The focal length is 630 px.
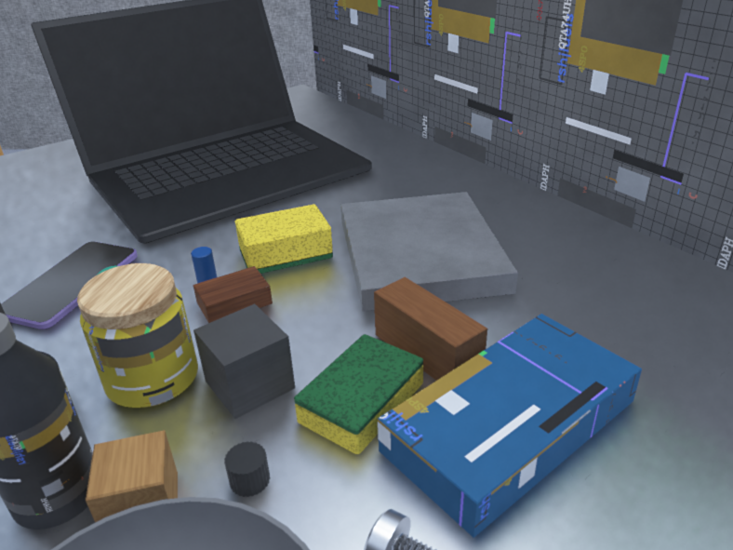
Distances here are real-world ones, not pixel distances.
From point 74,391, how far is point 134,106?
50.3cm

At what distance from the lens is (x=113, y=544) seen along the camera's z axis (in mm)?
365

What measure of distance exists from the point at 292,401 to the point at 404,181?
421 millimetres

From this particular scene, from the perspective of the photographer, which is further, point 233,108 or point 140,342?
point 233,108

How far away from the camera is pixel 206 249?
63.8cm

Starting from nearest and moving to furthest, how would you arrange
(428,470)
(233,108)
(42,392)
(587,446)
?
(42,392), (428,470), (587,446), (233,108)

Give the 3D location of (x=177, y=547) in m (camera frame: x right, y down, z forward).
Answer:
(-0.112, 0.161, 0.374)

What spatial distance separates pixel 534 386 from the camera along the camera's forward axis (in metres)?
0.46

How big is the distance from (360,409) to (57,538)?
0.708 ft

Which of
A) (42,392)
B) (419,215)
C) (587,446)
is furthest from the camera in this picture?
(419,215)

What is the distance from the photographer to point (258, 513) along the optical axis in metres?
0.36

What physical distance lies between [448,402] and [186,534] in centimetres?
19.3

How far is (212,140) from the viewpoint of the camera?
957mm

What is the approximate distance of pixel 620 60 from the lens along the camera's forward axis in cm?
69.9

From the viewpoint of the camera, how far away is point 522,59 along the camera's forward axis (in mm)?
811

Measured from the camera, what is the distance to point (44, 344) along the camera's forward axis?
22.90 inches

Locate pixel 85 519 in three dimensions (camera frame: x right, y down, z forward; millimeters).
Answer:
(-188, 164, 424)

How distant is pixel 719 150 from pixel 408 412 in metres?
0.45

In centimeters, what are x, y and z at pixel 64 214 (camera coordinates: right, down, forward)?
(-38.0, -7.6, 79.9)

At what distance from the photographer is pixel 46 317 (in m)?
0.60

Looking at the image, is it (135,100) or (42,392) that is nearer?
(42,392)

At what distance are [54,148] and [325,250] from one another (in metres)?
0.56

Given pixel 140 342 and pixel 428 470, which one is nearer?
pixel 428 470
